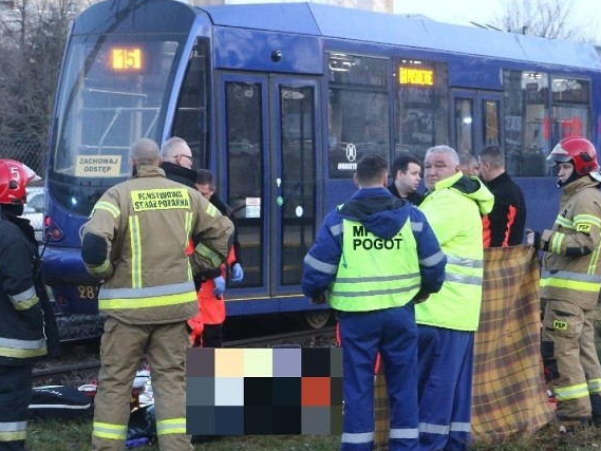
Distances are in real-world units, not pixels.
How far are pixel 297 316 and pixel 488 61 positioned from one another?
13.8 ft

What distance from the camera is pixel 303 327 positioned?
13931 mm

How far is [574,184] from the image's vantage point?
827 centimetres

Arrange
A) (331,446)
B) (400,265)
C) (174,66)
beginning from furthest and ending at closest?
(174,66) → (331,446) → (400,265)

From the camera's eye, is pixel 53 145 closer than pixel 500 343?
No

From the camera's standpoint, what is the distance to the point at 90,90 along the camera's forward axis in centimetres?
1251

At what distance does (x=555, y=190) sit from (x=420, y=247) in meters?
10.4

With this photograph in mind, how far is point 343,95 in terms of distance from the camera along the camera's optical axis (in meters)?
13.2

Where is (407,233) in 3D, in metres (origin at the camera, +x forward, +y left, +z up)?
(6.53, -0.58, -0.05)

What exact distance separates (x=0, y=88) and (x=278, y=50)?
30761mm

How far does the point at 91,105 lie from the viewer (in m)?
12.4

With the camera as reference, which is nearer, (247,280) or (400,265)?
(400,265)

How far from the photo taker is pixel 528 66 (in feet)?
52.9

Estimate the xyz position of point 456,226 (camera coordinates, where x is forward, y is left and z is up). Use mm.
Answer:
(7186, -933, -6)

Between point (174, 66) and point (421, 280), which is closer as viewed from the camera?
point (421, 280)

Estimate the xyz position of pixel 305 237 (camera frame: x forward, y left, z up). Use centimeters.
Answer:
(1274, -6, -12)

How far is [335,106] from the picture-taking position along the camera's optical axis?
1306 centimetres

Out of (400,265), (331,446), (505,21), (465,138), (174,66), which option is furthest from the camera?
(505,21)

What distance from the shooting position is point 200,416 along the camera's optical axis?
6.86 meters

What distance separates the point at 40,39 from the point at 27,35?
5.82 m

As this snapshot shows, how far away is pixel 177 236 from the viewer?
6.91 metres

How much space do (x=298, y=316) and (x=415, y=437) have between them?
7.33 metres

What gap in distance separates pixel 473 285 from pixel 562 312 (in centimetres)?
118
